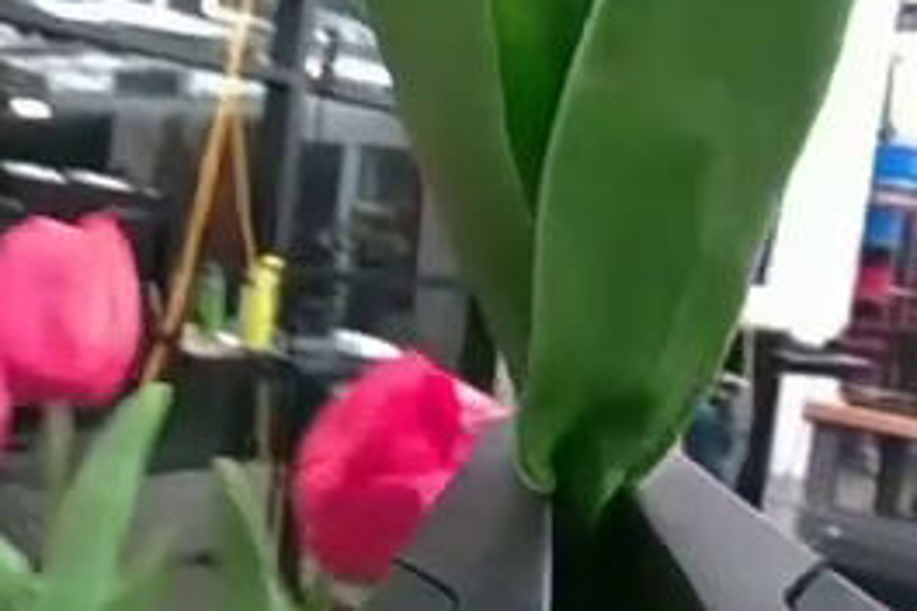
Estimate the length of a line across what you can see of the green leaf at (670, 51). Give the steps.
Real size ≈ 1.8 cm
Endpoints: (588, 21), (822, 107)
Size in pixels = √((822 − 588)² + (107 − 21)²) = 249 px
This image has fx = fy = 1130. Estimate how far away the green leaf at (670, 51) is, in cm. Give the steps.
Depth = focal length × real size ÷ size in pixels = 1130 × 1.8 ÷ 249 = 8.2 cm
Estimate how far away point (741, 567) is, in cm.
7.5
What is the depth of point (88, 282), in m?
0.271
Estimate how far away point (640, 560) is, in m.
0.082
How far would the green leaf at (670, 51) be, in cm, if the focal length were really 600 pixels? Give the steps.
Depth = focal length × real size ÷ size in pixels = 600 × 1.8 ÷ 249 = 4.3 cm
